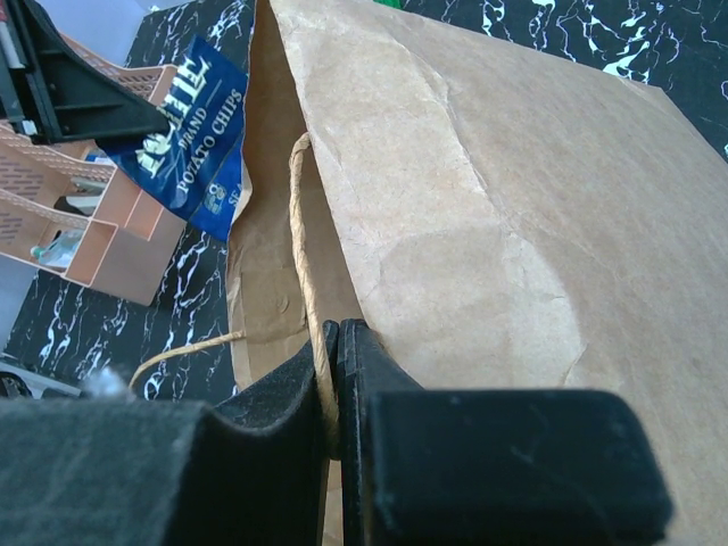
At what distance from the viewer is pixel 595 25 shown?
45.6 centimetres

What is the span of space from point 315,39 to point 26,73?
0.884ft

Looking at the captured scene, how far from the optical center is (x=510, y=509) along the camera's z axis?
29 mm

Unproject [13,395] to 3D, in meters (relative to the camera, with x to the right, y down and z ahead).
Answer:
(-0.414, 0.139, 0.520)

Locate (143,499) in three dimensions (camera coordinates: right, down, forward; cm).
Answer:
(-1.5, 1.5, 2.9)

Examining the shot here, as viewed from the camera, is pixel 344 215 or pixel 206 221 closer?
pixel 344 215

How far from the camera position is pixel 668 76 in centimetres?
40.6

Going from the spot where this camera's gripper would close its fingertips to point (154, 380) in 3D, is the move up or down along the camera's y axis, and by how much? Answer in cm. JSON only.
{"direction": "down", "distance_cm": 11.3}

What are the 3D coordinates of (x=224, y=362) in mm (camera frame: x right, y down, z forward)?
(-163, 99, 519)

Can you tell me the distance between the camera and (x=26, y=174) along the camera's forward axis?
0.71 meters

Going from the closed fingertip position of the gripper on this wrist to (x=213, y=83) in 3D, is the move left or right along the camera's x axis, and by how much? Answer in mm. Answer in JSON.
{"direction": "left", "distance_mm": 119}

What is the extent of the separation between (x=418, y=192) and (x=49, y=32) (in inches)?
13.00

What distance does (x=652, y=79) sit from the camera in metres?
0.41

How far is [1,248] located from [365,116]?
2.628ft

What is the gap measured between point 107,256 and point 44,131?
24.5 cm

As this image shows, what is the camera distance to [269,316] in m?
0.27

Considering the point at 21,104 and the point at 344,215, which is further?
the point at 21,104

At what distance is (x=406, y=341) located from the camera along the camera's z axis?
130 mm

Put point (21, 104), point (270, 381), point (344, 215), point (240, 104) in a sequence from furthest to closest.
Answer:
point (240, 104)
point (21, 104)
point (344, 215)
point (270, 381)

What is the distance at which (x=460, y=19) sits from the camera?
53.7 centimetres

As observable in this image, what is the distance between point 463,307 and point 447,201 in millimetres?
35

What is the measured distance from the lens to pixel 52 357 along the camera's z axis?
0.67m

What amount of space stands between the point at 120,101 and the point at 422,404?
0.40 meters

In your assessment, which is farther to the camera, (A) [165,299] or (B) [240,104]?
(A) [165,299]

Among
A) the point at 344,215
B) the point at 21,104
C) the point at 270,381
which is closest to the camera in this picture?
the point at 270,381

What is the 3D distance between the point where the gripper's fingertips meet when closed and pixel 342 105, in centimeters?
7.8

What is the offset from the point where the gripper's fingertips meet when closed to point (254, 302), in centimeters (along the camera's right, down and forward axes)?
(-5.9, -0.2, 12.1)
